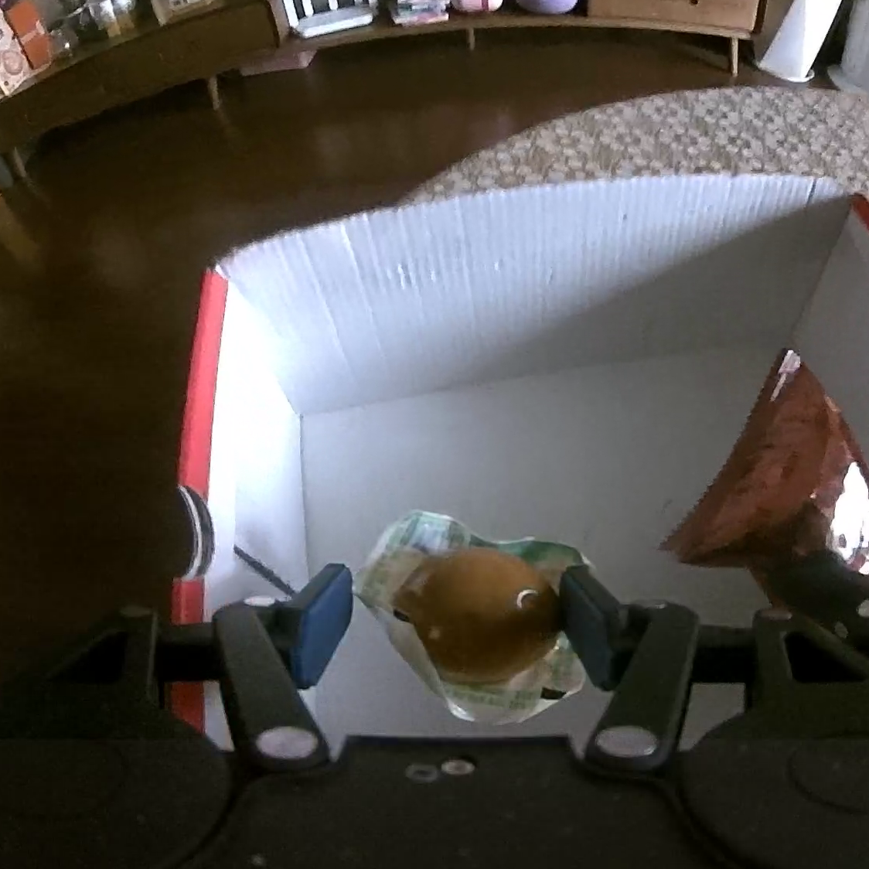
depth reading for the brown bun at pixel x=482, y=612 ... 134 mm
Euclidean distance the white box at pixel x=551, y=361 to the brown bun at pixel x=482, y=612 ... 170 mm
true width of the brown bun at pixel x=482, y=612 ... 34 mm
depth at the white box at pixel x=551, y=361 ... 279 mm
